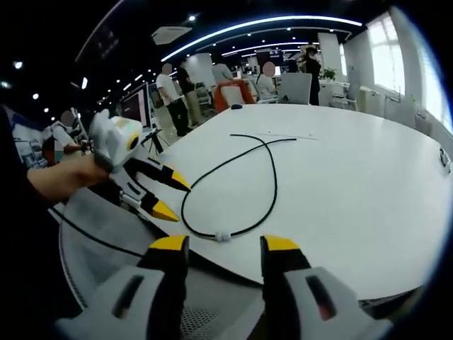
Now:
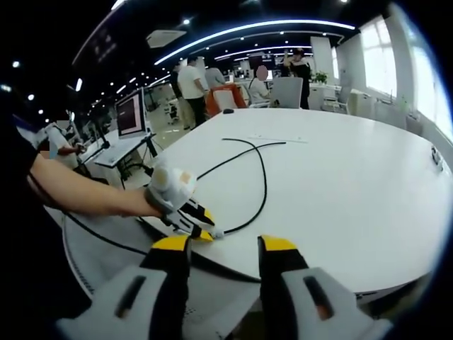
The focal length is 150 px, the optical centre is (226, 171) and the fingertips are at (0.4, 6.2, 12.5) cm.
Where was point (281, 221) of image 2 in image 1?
[291, 222]
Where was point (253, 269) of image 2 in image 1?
[259, 274]
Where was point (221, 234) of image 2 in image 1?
[227, 236]
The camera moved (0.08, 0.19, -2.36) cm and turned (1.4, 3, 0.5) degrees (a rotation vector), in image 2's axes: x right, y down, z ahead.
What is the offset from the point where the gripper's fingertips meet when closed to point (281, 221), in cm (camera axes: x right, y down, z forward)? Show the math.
In image 1: (291, 222)
Lens distortion: too large to triangulate
Depth ≈ 32.5 cm
Right of the camera ≈ 13.0 cm
Down from the camera ≈ 11.9 cm
From the fingertips = (right, down, depth) − fingertips = (13.0, 11.9, 32.5) − (0.4, 6.2, 12.5) = (12.6, 5.7, 20.0) cm
Would closing now pinch that exact spot? no
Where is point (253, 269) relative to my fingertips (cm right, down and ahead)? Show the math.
In image 1: (259, 274)
Lens distortion: too large to triangulate
Depth ≈ 24.8 cm
Right of the camera ≈ 5.3 cm
Down from the camera ≈ 19.6 cm
From the fingertips = (right, down, depth) − fingertips = (5.3, 19.6, 24.8) − (0.4, 6.2, 12.5) = (4.9, 13.4, 12.3) cm
Would closing now pinch that exact spot? no
